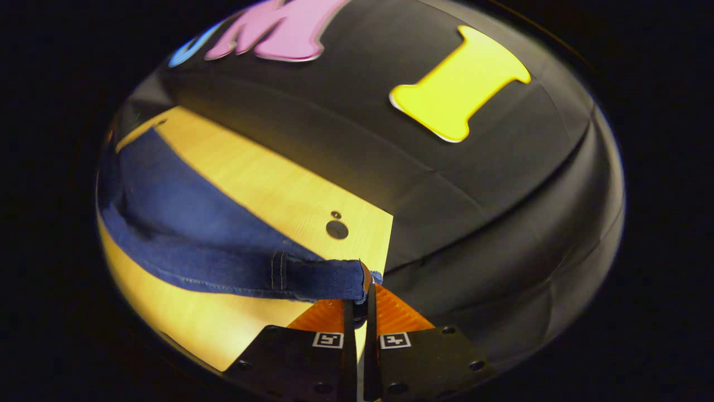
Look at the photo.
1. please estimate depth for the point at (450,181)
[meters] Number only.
0.459
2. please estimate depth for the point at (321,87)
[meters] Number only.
0.300
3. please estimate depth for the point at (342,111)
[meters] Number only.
0.349
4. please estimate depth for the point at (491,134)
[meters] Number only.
0.315
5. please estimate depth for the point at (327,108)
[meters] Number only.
0.345
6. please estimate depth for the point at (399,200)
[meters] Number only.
0.560
